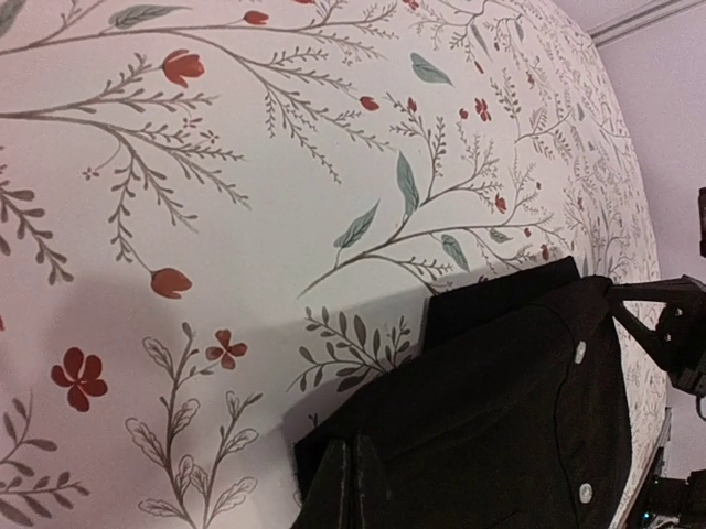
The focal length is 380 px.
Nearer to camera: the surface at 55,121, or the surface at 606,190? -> surface at 55,121
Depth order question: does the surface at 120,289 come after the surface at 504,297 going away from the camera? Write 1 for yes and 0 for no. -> 0
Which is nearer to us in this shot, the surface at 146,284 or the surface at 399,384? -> surface at 146,284
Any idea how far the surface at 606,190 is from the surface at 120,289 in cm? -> 42.7
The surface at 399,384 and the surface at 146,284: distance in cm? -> 9.2
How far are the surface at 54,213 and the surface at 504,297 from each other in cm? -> 19.7
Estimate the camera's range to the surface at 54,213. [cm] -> 8.4
